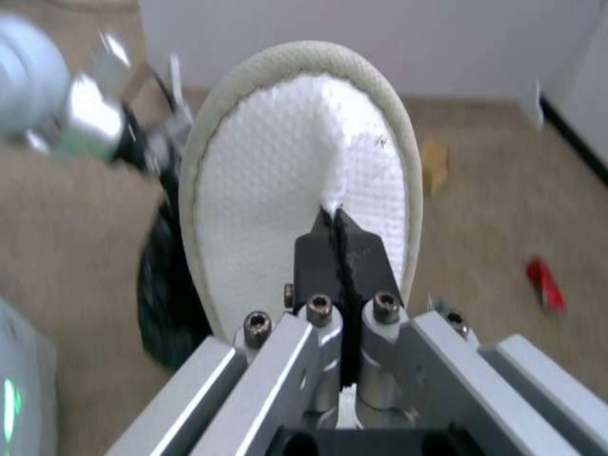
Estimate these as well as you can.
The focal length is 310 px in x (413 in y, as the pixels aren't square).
> Work out how far the spot at column 256, row 157 is from the camera's viewpoint.
A: 5.5 inches B: 17.2 inches C: 8.0 inches D: 11.7 inches
A
> what depth is the spot at column 574, row 90 at
A: 121.8 inches B: 81.6 inches C: 54.6 inches D: 36.6 inches
C
> Out of the spot at column 67, row 49 and the spot at column 76, row 280, which one is the farther away?
A: the spot at column 67, row 49 B: the spot at column 76, row 280
A
> Pick the nearer of the spot at column 199, row 277 and the spot at column 57, row 349.
A: the spot at column 199, row 277 B: the spot at column 57, row 349
A
> How far from the spot at column 256, row 157 is the spot at column 57, row 349?
A: 42.2 inches B: 94.5 inches C: 28.2 inches D: 63.1 inches
C
> How far is the spot at column 58, row 279 from where the picture was taken?
A: 27.1 inches B: 13.1 inches C: 6.4 inches
A
> Compute the norm of the vector from the spot at column 58, row 279 to the spot at column 76, row 280.
A: 1.5 inches B: 1.0 inches C: 2.2 inches
A
